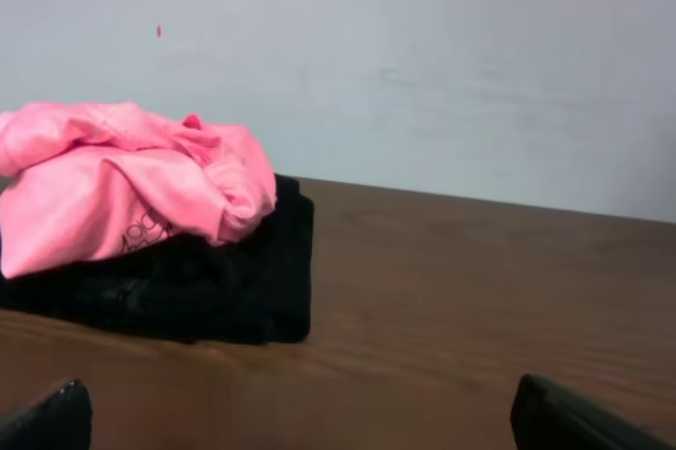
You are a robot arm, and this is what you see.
Prompt: Could you estimate how far the black cloth located at <185, 290> is from the camera? Measure in inches. No need to be exact.
Response: approximately 13 inches

Prompt: How far should the jaws open to grab the pink cloth located at <130, 177>? Measure in inches. No need to be exact.
Response: approximately 4 inches

Prompt: How long do you think the pink cloth located at <130, 177> is? Measure in inches. No need to be exact.
Response: approximately 8 inches

